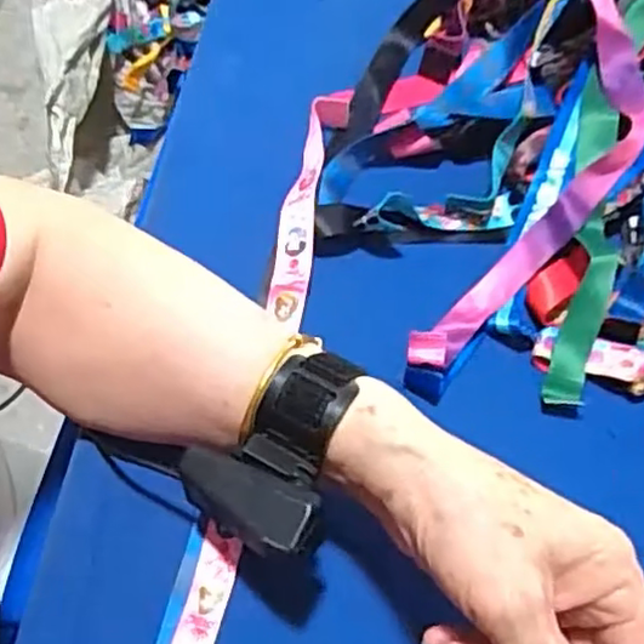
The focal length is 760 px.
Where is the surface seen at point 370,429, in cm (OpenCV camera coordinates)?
(2.0, 4.5, 31.7)

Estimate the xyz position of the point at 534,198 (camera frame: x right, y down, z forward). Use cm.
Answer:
(11.5, -6.5, 46.3)

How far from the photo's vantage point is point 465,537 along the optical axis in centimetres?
28.8

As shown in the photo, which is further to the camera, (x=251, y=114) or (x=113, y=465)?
(x=251, y=114)

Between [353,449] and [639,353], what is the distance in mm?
195

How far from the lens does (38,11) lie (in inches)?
42.97

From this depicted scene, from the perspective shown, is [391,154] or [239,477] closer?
[239,477]

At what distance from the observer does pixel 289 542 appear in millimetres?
306

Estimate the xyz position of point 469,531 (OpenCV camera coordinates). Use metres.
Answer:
(0.055, 0.079, 0.288)

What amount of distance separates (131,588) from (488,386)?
0.22 meters

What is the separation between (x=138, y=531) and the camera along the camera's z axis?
377 millimetres

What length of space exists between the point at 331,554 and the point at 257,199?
214 mm

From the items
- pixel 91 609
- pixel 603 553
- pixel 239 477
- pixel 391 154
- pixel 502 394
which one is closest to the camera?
pixel 603 553

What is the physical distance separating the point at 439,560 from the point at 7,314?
9.09 inches

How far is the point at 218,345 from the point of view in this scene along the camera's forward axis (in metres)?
0.34

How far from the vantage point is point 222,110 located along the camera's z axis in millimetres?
511

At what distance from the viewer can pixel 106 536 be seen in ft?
1.24

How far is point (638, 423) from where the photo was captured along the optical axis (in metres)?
0.44

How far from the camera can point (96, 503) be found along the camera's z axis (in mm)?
380

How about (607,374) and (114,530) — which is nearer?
(114,530)

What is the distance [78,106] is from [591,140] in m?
0.72

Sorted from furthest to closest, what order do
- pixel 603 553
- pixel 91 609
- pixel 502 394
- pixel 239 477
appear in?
pixel 502 394 > pixel 91 609 > pixel 239 477 > pixel 603 553

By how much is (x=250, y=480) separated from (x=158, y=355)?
0.240 ft
